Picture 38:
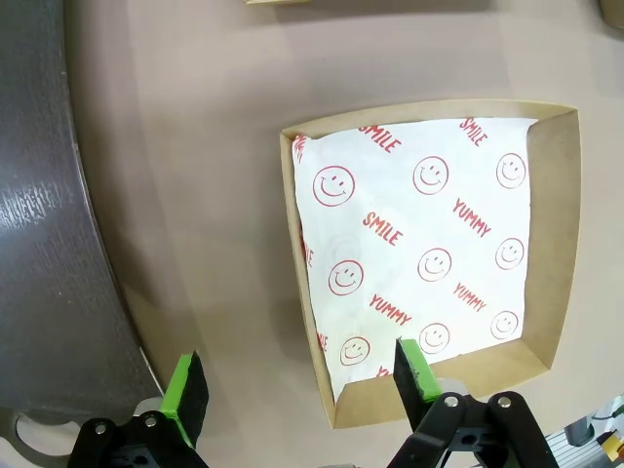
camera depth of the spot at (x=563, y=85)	14.4 centimetres
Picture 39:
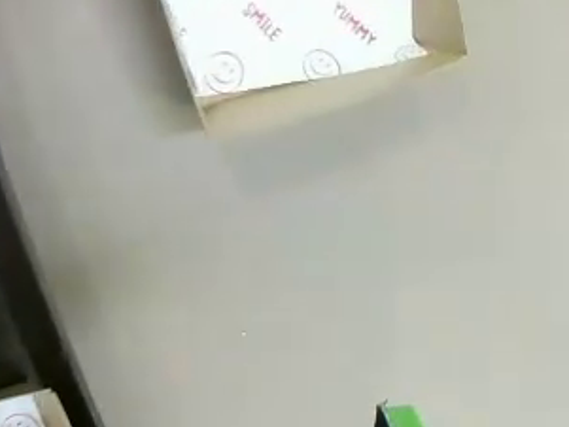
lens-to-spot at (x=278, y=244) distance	31.3 centimetres
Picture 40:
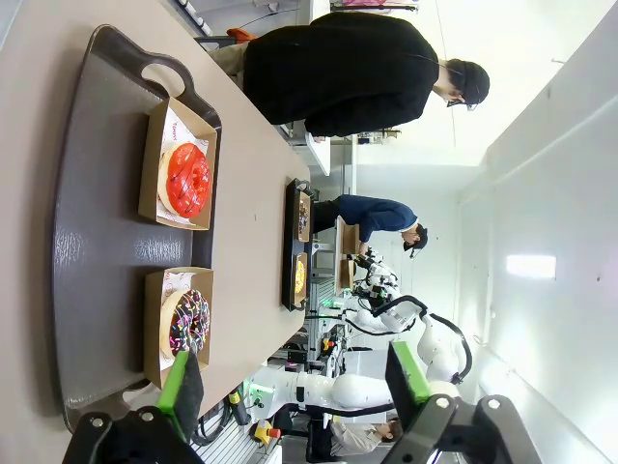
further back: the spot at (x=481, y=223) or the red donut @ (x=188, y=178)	the spot at (x=481, y=223)
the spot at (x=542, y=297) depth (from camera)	251.5 centimetres
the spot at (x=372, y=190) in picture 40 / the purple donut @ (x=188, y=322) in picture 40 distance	471.4 centimetres
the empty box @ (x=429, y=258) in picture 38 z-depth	16.8 centimetres
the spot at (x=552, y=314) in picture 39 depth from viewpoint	41.0 centimetres
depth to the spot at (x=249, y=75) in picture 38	13.8 centimetres
